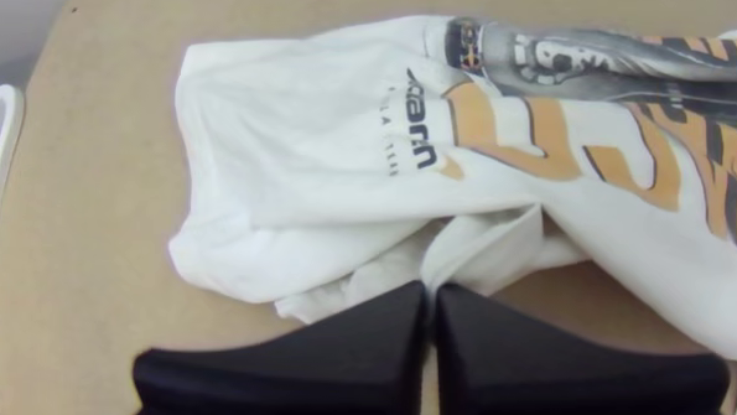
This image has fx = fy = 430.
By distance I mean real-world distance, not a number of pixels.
Euclidean point [579, 10]–point [129, 318] ... 40.5 centimetres
more remote of point [579, 10] and point [76, 290] ... point [579, 10]
point [124, 47] distance from lens ... 31.0 centimetres
farther item, point [559, 27] vs point [148, 321] ... point [559, 27]
point [670, 16] vs point [129, 318] depth delta ... 5.5 centimetres
